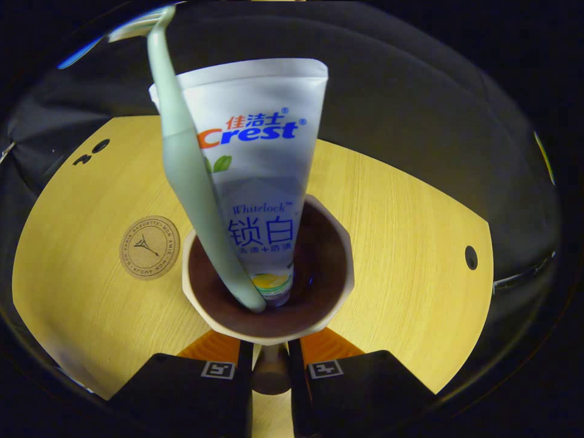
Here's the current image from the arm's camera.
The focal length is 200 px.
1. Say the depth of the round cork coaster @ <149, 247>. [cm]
19.3
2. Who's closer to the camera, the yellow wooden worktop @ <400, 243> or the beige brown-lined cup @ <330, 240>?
beige brown-lined cup
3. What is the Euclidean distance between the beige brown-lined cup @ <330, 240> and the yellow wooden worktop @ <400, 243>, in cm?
21.7
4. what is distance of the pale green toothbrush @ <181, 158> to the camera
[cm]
4.9
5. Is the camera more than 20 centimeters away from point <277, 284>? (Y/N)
N
